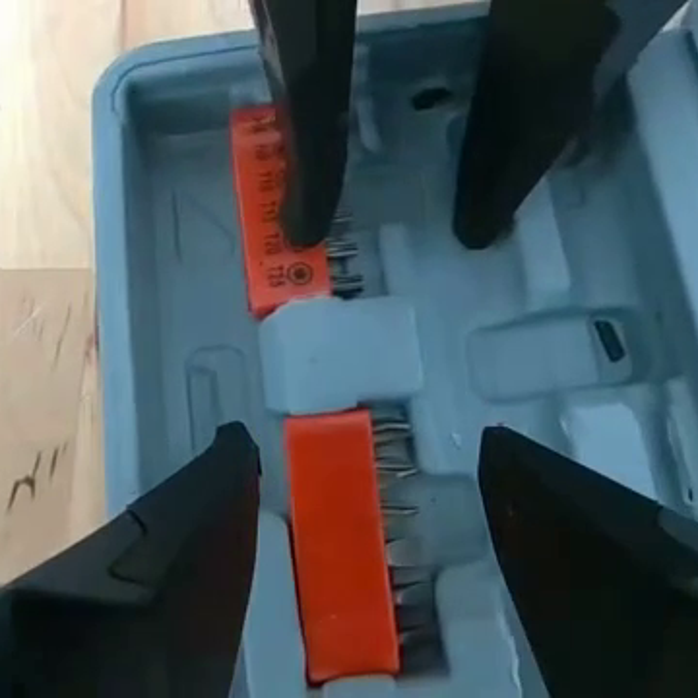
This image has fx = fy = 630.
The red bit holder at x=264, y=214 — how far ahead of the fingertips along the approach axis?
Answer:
~4.1 cm.
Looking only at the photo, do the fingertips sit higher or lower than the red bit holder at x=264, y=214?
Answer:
Lower.
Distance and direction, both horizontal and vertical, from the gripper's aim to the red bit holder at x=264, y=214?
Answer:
Left 2.2 cm / up 3.6 cm.
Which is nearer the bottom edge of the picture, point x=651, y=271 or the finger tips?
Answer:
The finger tips.
